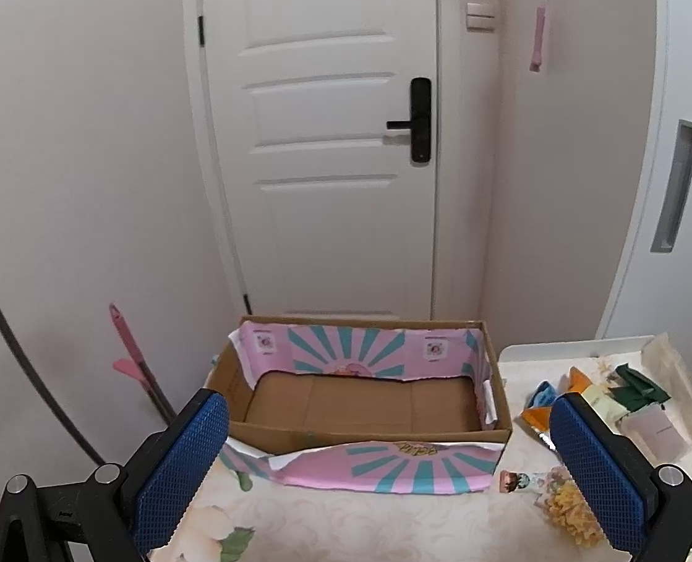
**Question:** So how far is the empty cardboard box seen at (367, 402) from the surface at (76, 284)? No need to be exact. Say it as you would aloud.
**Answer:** Twenty-seven inches.

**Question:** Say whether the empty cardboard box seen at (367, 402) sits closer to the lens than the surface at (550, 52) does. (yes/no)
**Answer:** Yes.

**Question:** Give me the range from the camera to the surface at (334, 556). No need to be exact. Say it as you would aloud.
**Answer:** Twelve inches.

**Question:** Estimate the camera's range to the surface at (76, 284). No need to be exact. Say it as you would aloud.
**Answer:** Twenty-eight inches.

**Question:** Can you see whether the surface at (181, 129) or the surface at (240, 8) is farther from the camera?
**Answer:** The surface at (181, 129).

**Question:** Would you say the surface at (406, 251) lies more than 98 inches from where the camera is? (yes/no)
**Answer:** No.

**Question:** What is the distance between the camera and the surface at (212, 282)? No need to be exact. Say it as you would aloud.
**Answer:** Fifty-three inches.

